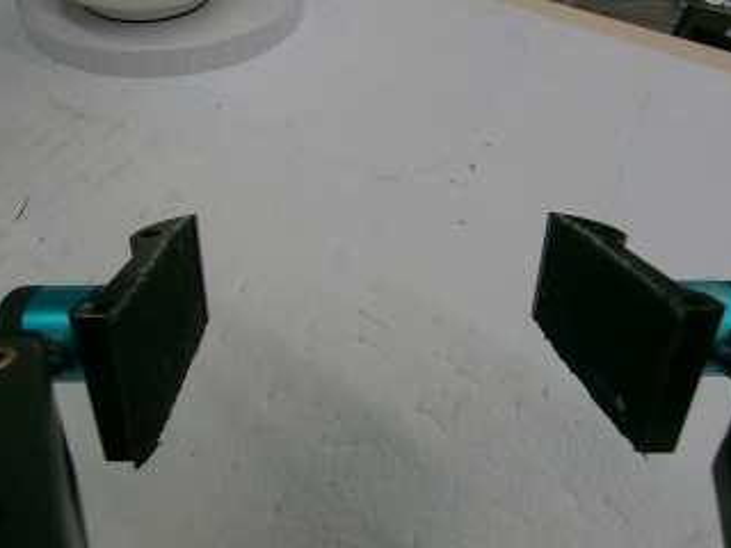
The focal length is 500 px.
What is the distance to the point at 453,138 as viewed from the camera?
0.238 meters

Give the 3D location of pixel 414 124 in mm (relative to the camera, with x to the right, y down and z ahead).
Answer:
(23, -73, 243)

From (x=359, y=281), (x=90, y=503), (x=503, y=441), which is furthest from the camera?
(x=359, y=281)

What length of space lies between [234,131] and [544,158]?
0.475 feet

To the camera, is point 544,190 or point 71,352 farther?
point 544,190

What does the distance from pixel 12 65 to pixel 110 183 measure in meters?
0.119

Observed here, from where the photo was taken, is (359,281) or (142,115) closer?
(359,281)

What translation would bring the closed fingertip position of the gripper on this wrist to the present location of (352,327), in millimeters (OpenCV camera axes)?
(-5, 12, 57)

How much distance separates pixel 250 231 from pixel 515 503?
0.129 meters

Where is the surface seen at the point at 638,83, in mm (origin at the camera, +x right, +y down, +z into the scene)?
(149, -105, 282)

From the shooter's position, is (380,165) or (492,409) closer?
(492,409)

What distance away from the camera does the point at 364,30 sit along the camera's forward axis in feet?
0.976

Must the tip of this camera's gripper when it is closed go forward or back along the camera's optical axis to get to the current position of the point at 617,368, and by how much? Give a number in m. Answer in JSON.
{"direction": "back", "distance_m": 0.023}

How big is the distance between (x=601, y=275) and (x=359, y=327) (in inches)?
3.55

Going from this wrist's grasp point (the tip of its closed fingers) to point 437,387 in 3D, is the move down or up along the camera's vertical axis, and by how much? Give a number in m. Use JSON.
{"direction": "down", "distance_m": 0.029}

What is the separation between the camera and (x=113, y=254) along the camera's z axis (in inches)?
7.05

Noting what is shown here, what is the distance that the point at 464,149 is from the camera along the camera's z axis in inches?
9.22

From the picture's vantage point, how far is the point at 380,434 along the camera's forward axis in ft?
0.484

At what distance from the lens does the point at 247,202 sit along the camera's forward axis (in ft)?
0.662

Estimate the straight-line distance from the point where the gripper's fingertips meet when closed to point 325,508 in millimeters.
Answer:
62

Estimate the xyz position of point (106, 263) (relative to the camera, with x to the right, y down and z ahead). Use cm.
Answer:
(-9.6, -0.4, 17.6)

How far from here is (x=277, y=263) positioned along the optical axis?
184mm

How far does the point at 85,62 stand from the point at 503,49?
9.13 inches

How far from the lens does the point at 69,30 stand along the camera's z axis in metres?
0.251

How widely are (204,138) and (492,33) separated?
0.191 m

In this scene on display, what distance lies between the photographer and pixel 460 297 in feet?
0.594

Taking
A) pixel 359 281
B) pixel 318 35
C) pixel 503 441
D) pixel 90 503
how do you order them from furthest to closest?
1. pixel 318 35
2. pixel 359 281
3. pixel 503 441
4. pixel 90 503
